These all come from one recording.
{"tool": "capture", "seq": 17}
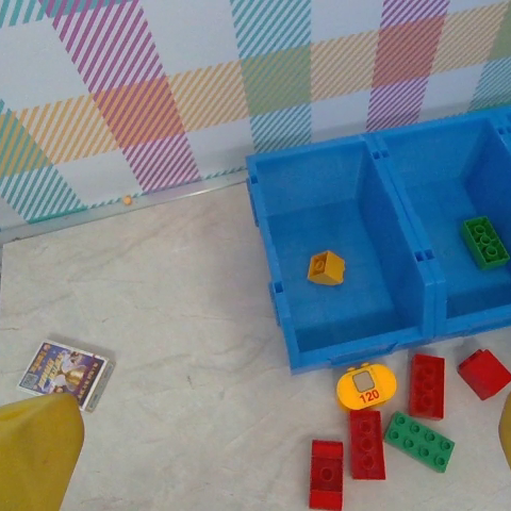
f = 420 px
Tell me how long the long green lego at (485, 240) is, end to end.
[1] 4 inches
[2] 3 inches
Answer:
[2] 3 inches
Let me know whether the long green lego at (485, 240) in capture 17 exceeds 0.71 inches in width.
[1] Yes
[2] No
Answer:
[1] Yes
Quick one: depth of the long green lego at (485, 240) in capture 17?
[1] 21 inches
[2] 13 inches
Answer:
[1] 21 inches
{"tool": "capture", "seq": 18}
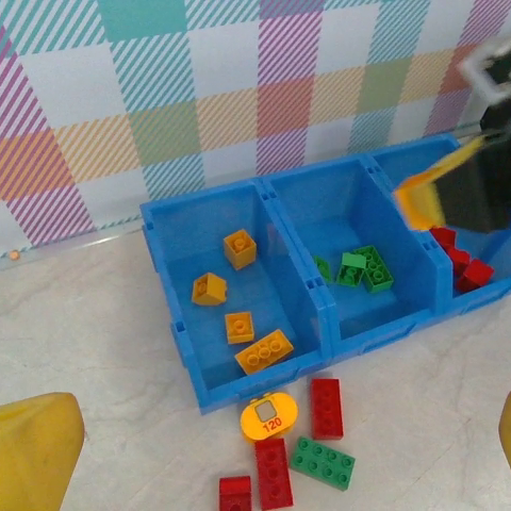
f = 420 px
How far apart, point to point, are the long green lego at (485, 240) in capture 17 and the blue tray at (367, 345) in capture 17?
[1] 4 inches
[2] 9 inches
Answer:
[2] 9 inches
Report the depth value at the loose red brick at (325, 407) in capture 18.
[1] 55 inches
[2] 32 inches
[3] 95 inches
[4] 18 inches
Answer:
[4] 18 inches
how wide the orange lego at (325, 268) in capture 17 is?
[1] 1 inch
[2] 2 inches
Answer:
[2] 2 inches
